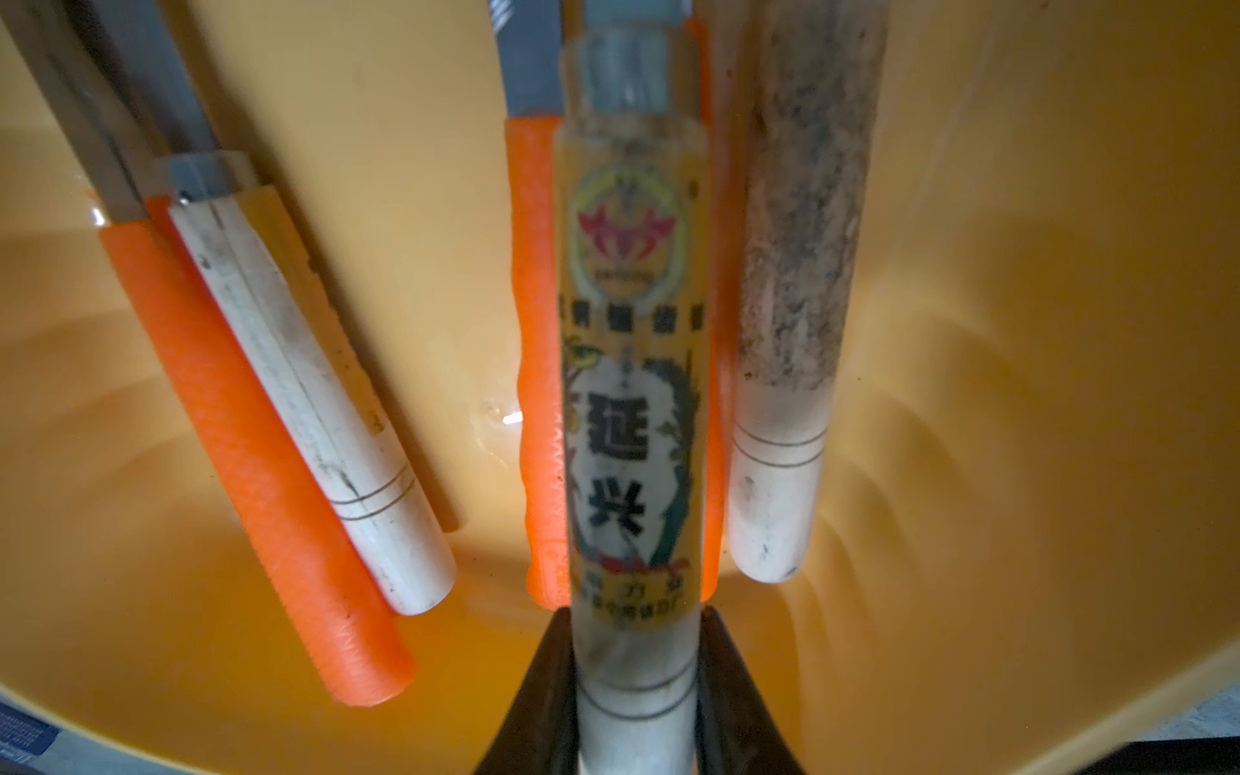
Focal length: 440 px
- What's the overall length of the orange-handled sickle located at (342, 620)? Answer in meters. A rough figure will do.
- 0.14 m.
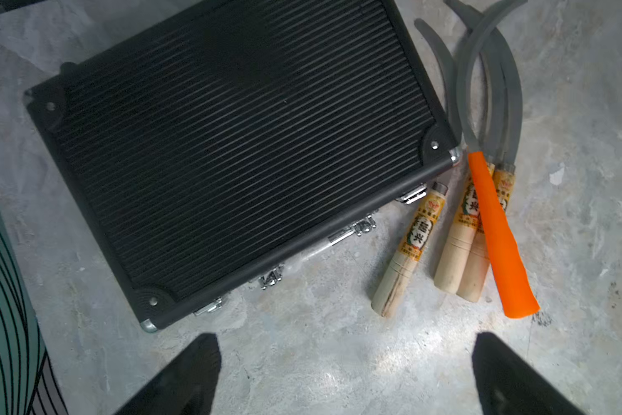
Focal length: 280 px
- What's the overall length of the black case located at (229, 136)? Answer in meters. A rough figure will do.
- 0.29 m.
